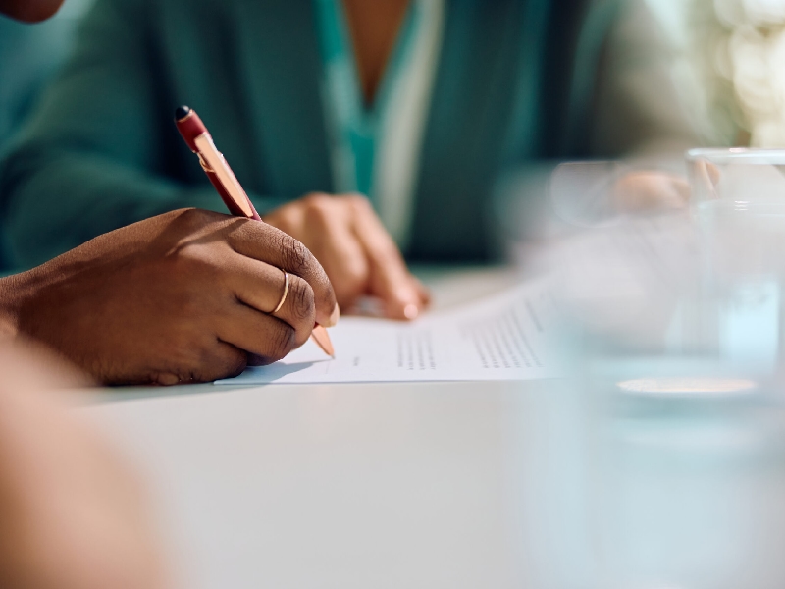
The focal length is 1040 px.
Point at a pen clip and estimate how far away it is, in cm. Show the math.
Location: (224, 176)
Opposite edges: (197, 135), (250, 218)
Size in the image = sqrt((250 - 197)**2 + (218 - 135)**2) = 98 px
True size ~ 4.3 cm
Distance = focal length * true size / size in the image = 1040 * 4.3 / 98 = 45.6 cm
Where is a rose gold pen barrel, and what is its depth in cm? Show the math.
Location: (228, 187)
Opposite edges: (179, 108), (334, 357)
Size in the image = sqrt((334 - 179)**2 + (357 - 108)**2) = 293 px
True size ~ 12.8 cm
Distance = focal length * true size / size in the image = 1040 * 12.8 / 293 = 45.4 cm
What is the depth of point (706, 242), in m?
0.509
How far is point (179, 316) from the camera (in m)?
0.446
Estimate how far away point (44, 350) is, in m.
0.449
